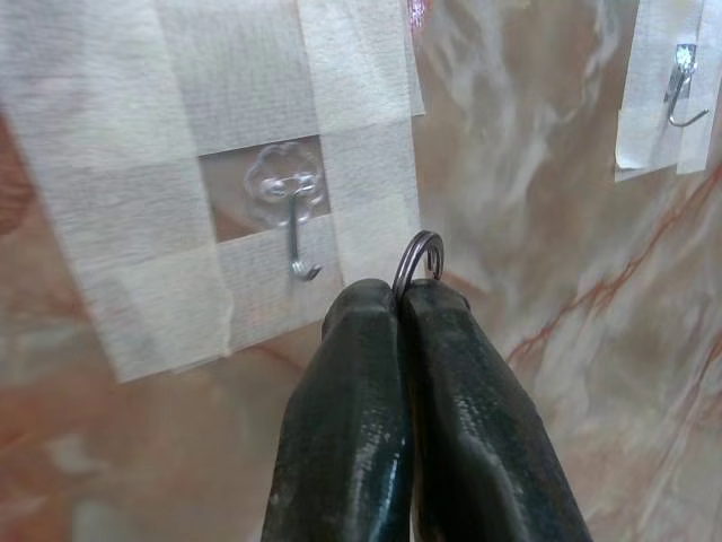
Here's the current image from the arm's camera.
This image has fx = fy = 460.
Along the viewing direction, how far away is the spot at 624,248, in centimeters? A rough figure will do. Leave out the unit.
24

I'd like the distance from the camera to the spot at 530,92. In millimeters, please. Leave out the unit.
166

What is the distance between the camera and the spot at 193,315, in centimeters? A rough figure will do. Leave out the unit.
13

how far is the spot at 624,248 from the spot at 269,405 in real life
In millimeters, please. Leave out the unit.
199

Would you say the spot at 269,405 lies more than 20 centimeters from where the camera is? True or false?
false

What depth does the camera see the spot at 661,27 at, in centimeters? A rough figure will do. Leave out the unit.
19

